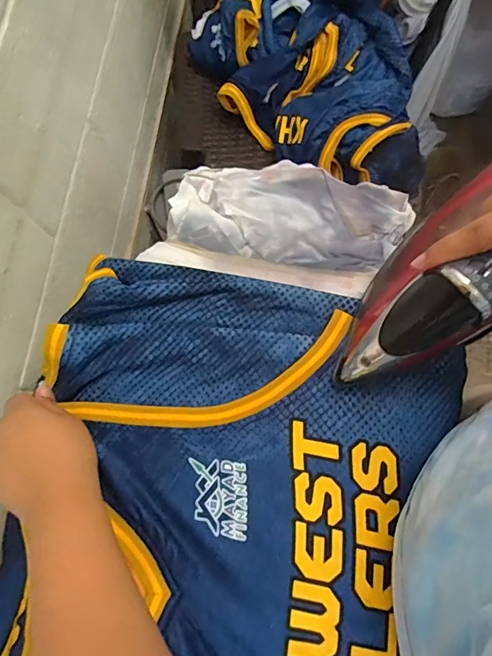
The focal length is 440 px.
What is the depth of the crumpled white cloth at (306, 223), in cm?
51.4
